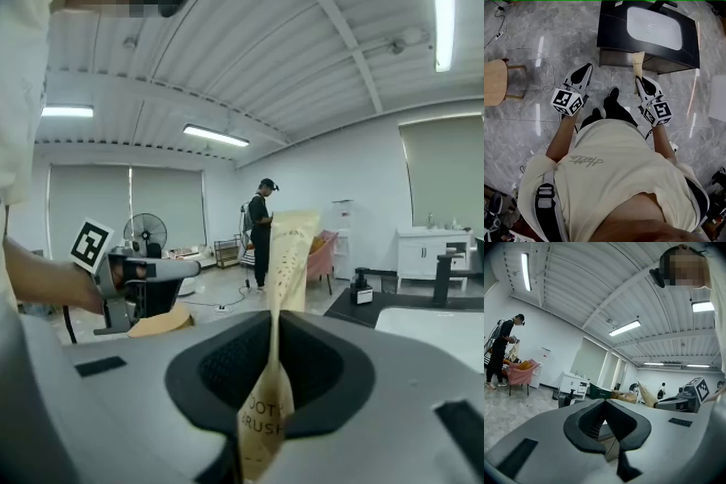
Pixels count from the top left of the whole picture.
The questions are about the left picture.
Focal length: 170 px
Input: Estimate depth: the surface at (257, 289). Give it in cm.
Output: 275.9
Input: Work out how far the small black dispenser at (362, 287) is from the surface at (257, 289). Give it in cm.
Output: 232.0
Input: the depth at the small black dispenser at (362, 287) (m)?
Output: 0.530
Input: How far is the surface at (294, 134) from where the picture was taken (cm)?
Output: 292.8
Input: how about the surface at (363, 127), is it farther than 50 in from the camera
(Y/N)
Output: Y
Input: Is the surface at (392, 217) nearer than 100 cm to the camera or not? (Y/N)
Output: N
